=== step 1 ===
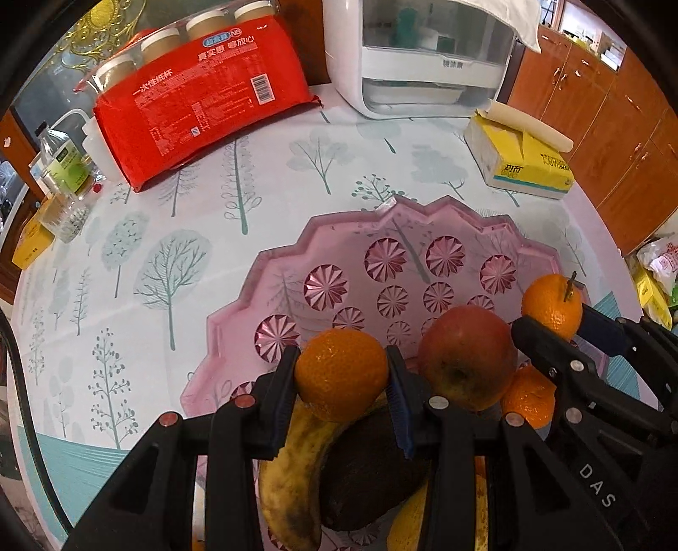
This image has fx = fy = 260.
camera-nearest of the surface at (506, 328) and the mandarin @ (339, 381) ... the mandarin @ (339, 381)
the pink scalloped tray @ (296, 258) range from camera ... 14.8 centimetres
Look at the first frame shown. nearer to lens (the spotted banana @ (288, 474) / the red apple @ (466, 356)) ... the spotted banana
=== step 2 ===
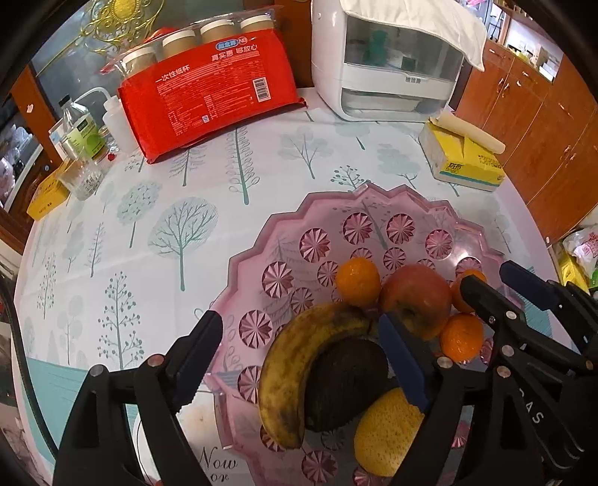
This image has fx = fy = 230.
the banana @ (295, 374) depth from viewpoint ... 13.6 centimetres
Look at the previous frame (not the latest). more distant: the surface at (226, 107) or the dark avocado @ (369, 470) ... the surface at (226, 107)
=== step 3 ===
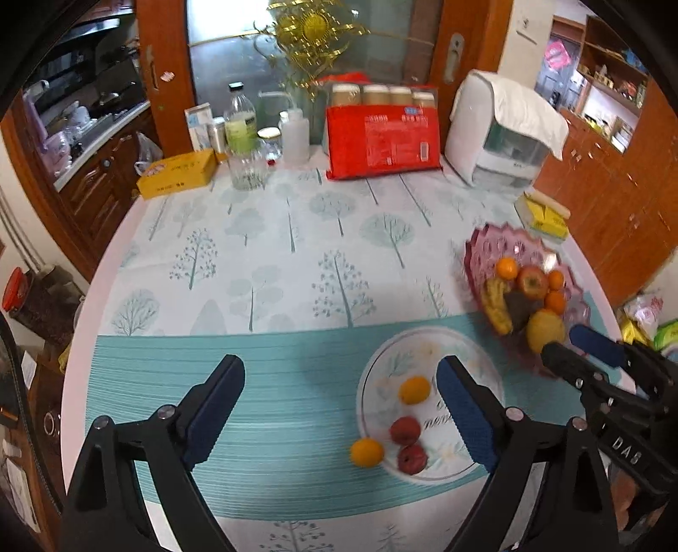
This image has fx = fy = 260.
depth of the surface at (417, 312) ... 35.0 centimetres
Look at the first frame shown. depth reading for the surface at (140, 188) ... 27.8 centimetres
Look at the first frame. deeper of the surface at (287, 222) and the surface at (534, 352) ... the surface at (287, 222)
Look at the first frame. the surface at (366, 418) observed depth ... 13.2 centimetres
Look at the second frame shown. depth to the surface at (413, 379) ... 7.1 centimetres
